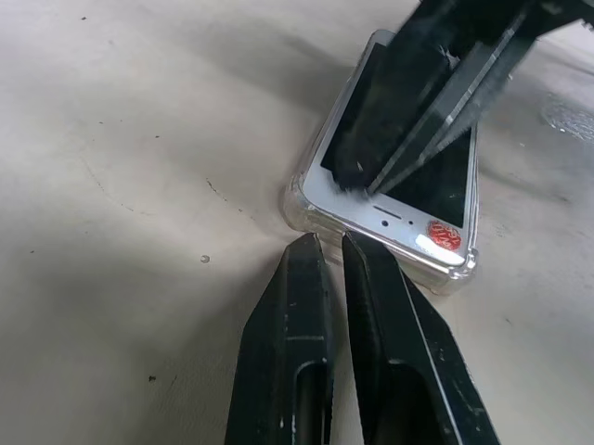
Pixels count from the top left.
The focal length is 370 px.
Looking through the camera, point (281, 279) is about eight centimetres away.
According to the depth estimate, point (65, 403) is seven centimetres from the camera.
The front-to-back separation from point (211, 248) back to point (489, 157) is six centimetres.
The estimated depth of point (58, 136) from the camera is eleven centimetres.
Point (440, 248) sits ten centimetres from the camera.
